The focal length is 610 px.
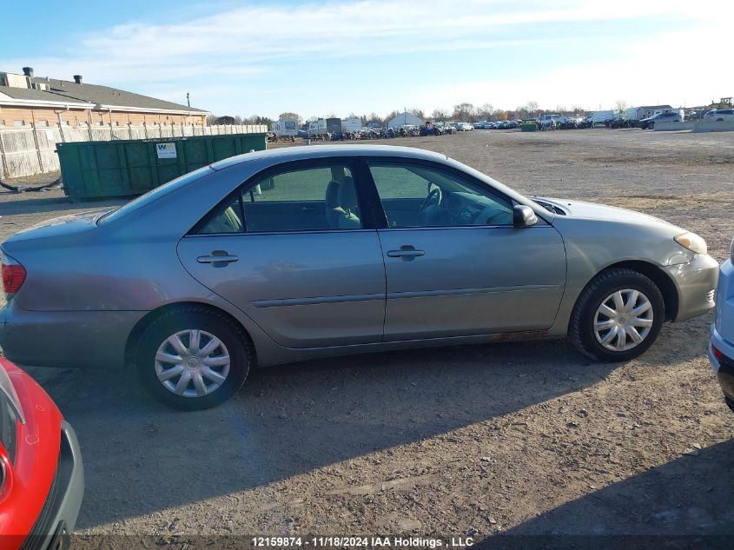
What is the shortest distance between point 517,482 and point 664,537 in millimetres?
728

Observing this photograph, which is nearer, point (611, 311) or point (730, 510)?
point (730, 510)

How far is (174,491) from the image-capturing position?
327cm

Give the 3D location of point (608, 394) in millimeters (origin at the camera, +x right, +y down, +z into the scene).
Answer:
(1649, 812, 4148)

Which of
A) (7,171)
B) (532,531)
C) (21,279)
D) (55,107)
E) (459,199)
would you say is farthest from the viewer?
(55,107)

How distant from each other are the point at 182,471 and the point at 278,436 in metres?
0.61

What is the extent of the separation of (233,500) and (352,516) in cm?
65

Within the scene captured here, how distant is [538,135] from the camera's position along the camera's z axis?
66875mm

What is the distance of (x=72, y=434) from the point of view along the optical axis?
9.11 ft

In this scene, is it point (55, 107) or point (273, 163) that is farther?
point (55, 107)

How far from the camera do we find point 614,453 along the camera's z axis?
345 cm

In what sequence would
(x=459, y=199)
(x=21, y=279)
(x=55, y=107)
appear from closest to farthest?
(x=21, y=279) → (x=459, y=199) → (x=55, y=107)

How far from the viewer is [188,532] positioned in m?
2.93

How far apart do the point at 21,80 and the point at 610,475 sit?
4923cm

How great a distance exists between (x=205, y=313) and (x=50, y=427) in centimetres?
151

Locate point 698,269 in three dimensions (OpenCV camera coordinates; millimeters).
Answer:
(2515, -40, 4605)

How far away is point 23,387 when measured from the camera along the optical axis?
2633 mm

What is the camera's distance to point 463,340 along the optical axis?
4.42 m

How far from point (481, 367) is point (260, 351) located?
5.56 ft

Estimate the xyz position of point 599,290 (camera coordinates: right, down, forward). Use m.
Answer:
(1.70, 0.11, 4.43)

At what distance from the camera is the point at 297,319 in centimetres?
410

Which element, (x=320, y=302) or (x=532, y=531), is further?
(x=320, y=302)

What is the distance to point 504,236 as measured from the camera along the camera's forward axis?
4324 millimetres
